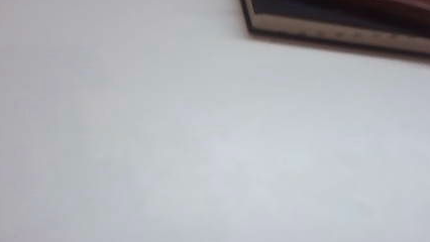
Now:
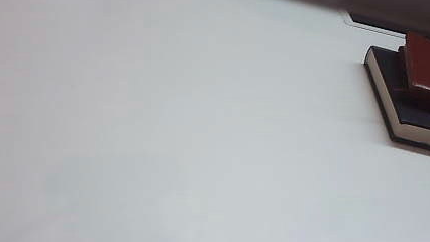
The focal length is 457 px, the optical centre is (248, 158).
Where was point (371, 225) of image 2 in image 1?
[221, 127]
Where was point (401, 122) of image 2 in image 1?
[256, 12]
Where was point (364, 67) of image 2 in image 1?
out of view
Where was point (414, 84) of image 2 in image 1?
out of view
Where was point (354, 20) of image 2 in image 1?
out of view
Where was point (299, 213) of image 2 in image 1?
[144, 127]
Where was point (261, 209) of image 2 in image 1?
[102, 129]
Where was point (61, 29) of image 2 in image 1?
out of view
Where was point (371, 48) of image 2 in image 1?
out of view
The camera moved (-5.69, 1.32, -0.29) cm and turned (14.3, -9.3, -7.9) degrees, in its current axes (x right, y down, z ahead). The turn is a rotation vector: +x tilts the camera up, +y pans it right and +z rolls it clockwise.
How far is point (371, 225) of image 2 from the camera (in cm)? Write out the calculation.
In image 1: (221, 127)
Lens distortion: small
With the camera's turn undone = (221, 127) rotated by (-14.3, 9.3, 7.9) degrees = (292, 244)
Shift in x = 292 − 371 = -79 px
Pixels from centre = 292 − 248 = 44 px
Depth = (focal length × move right − pixels from centre × move ahead) ÷ shift = (457 × (-5.69) − 44 × (-0.29)) ÷ (-79) = (-2600.33 − (-12.76)) ÷ (-79) = -2587.57 ÷ (-79) = 32.8 cm
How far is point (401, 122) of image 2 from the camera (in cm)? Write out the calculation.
In image 1: (256, 12)
Lens distortion: small
With the camera's turn undone = (256, 12) rotated by (-14.3, 9.3, 7.9) degrees = (341, 136)
Shift in x = 341 − 401 = -60 px
Pixels from centre = 341 − 248 = 93 px
Depth = (focal length × move right − pixels from centre × move ahead) ÷ shift = (457 × (-5.69) − 93 × (-0.29)) ÷ (-60) = (-2600.33 − (-26.97)) ÷ (-60) = -2573.36 ÷ (-60) = 42.9 cm
